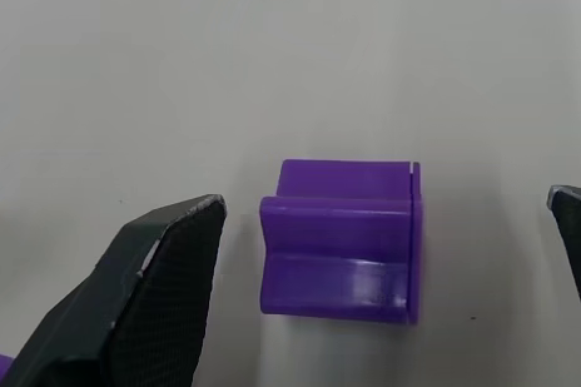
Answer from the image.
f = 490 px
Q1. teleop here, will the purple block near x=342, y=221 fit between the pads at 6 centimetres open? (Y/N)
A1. Y

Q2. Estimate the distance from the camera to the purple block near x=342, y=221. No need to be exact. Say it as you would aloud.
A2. nine centimetres

